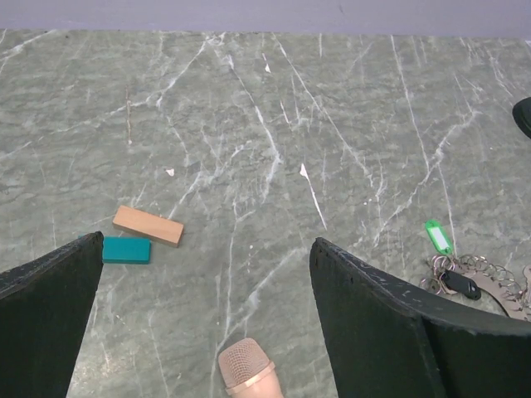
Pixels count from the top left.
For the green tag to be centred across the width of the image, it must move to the left.
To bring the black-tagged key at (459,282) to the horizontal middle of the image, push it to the left.
